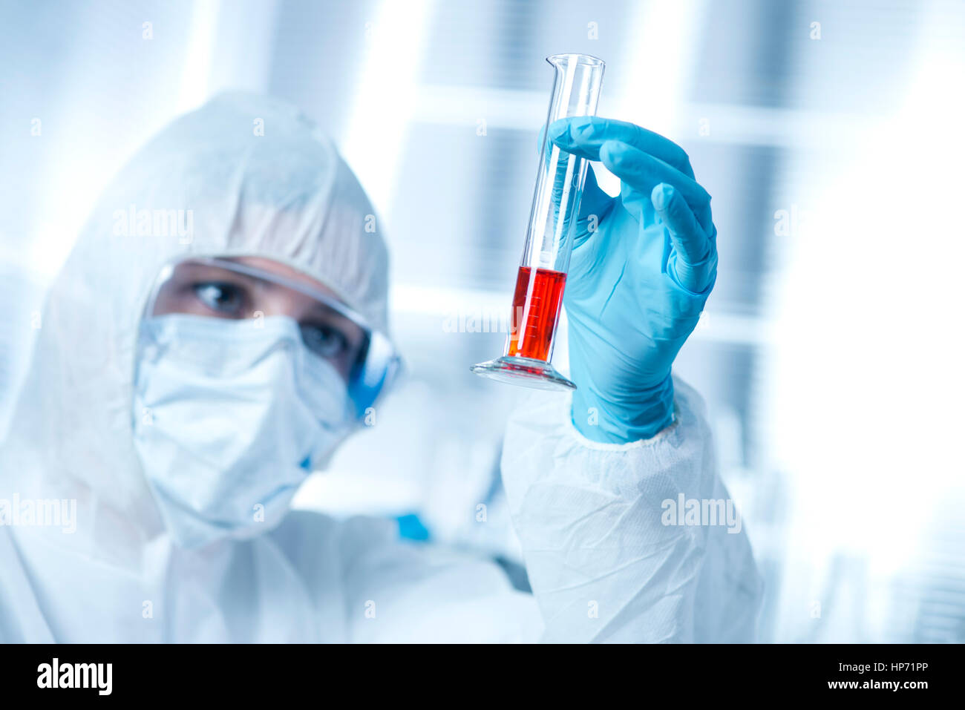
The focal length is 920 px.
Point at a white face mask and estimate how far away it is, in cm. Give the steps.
Position in the image: (231, 421)
Edges: (211, 541), (249, 320)
Apparent span = sqrt((249 - 211)**2 + (541 - 320)**2) = 224 px
Real span ~ 14.6 cm
Depth = focal length * real span / apparent span = 920 * 14.6 / 224 = 60.0 cm
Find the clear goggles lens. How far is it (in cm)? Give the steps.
Position in the image: (282, 300)
Edges: (164, 267), (399, 366)
Apparent span = sqrt((399 - 164)**2 + (366 - 267)**2) = 255 px
Real span ~ 17.2 cm
Depth = focal length * real span / apparent span = 920 * 17.2 / 255 = 62.1 cm
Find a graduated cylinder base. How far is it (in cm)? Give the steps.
Position in the image: (523, 372)
Edges: (473, 365), (575, 385)
Apparent span = sqrt((575 - 473)**2 + (385 - 365)**2) = 104 px
Real span ~ 4.3 cm
Depth = focal length * real span / apparent span = 920 * 4.3 / 104 = 38.0 cm
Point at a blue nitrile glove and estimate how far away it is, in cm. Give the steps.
Position in the image: (633, 276)
Edges: (624, 441), (639, 128)
Apparent span = sqrt((639 - 624)**2 + (441 - 128)**2) = 313 px
Real span ~ 15.0 cm
Depth = focal length * real span / apparent span = 920 * 15.0 / 313 = 44.1 cm
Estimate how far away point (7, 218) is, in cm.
80.5
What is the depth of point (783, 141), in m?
0.79
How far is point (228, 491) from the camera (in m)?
0.59
